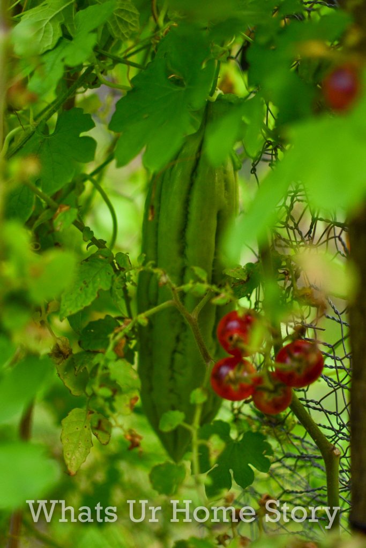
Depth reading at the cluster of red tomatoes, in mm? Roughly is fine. ~464 mm.
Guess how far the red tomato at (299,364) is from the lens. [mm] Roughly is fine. ~461 mm.
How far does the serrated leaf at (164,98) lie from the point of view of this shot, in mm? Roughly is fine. ~502 mm.
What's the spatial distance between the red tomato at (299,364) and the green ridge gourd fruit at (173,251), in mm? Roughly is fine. ~175 mm.
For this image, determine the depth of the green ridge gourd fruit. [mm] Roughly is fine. ~610 mm.
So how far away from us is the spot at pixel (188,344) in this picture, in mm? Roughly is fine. ~628 mm.
